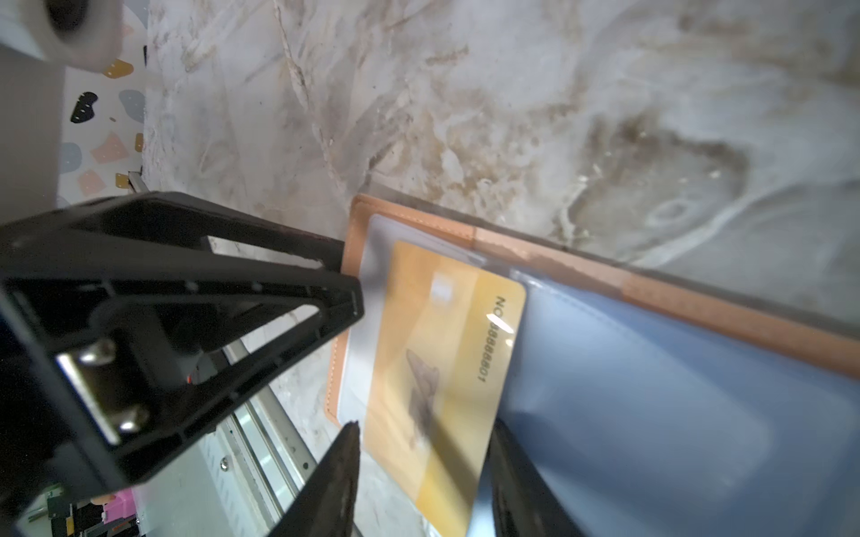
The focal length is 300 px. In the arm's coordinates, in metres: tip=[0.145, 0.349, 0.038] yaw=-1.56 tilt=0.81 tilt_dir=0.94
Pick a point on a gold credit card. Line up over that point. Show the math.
Gold credit card: pixel (443, 335)
Going straight down, the gripper lands at: (439, 425)
Error right in the picture: about 0.001 m
Error up in the picture: about 0.029 m
Picture right, in the arm's axes = (cos(yaw), sin(yaw)) = (cos(-1.56), sin(-1.56)) = (0.011, -1.000)
Picture up, in the arm's axes = (-sin(yaw), cos(yaw)) = (1.000, 0.011)
Move = error right * picture right + error up * picture up = 0.001 * (0.011, -1.000) + 0.029 * (1.000, 0.011) = (0.029, -0.001) m
New position = tip + move = (0.145, 0.349) + (0.029, -0.001) = (0.174, 0.348) m
Distance to move = sqrt(0.029^2 + (-0.001)^2) = 0.029 m
Lined up before the move (within 0.02 m)? 0.029 >= 0.02, so no
